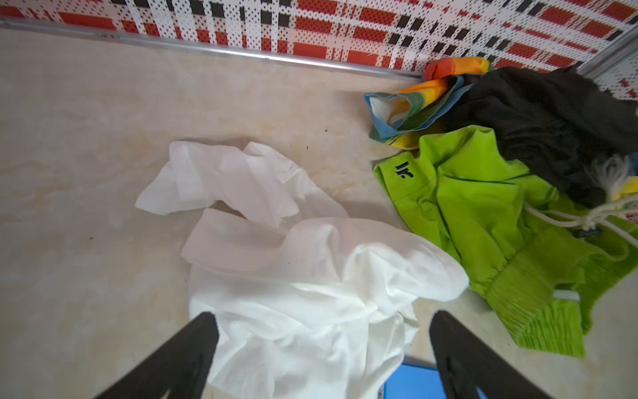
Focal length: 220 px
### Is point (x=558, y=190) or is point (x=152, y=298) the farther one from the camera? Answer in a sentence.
Comparing point (x=558, y=190) with point (x=152, y=298), the object at greater depth is point (x=558, y=190).

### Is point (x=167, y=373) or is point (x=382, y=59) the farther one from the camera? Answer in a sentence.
Comparing point (x=167, y=373) with point (x=382, y=59), the object at greater depth is point (x=382, y=59).

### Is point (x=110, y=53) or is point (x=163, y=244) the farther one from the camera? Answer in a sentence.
Comparing point (x=110, y=53) with point (x=163, y=244), the object at greater depth is point (x=110, y=53).

